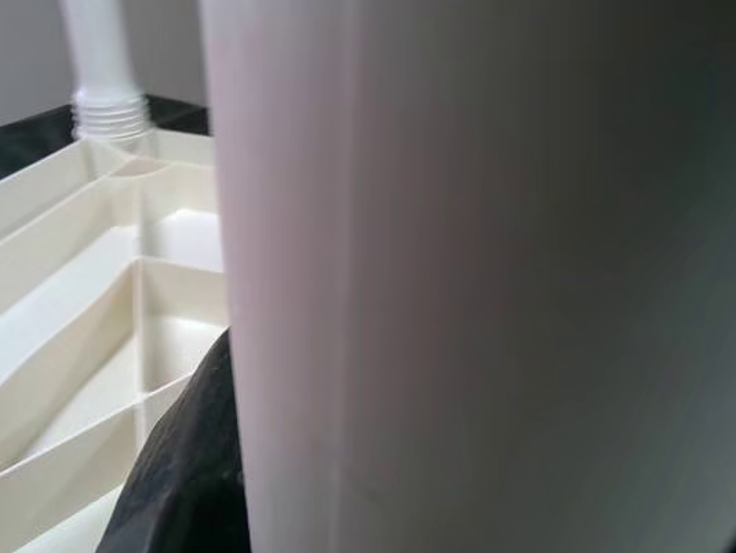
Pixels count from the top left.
depth from camera for point 698,270
(1) 5.3 cm
(2) 10.6 cm
Answer: 1
What's the distance between point 691,171 and point 418,465?
(1) 2.6 cm
(2) 4.0 cm
Answer: 2
Quick one: depth of point 733,430?
(1) 6.2 cm
(2) 1.6 cm
(3) 2.5 cm
(4) 4.0 cm
Answer: 1
